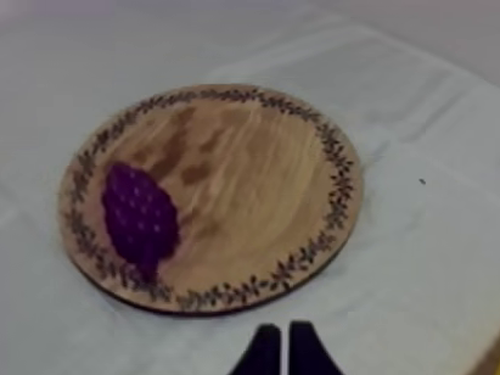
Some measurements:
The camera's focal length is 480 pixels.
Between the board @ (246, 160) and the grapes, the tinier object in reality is the grapes.
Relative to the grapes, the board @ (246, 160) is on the right in the image.
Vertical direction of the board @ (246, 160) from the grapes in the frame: up
